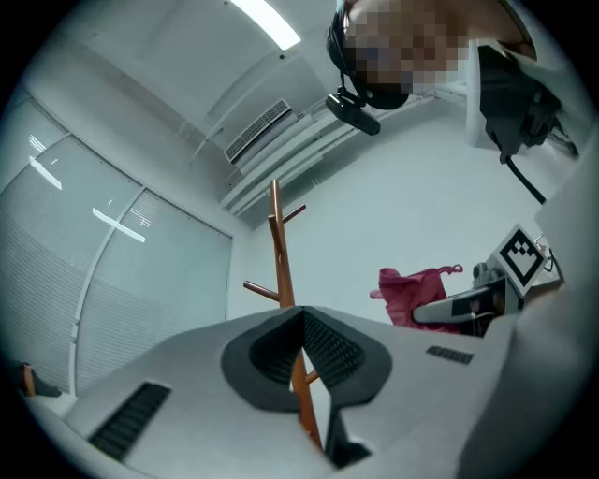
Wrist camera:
What is the distance between the camera and the slotted air vent located at (257, 129)?
Answer: 105.8 centimetres
How far is the spot at pixel (307, 248) from where the picture was taken?
Answer: 117.4 centimetres
What distance separates the spot at pixel (312, 262) from the camera?
Answer: 109.7 centimetres
In terms of distance to the camera, which is greater: the spot at pixel (266, 117) or the spot at pixel (205, 193)?
Answer: The spot at pixel (205, 193)
How far off is the spot at pixel (341, 200) from whoever took this picture?
Answer: 118.0 centimetres
The spot at pixel (205, 193) to the slotted air vent located at (257, 129), how far?
Answer: 84.4 centimetres
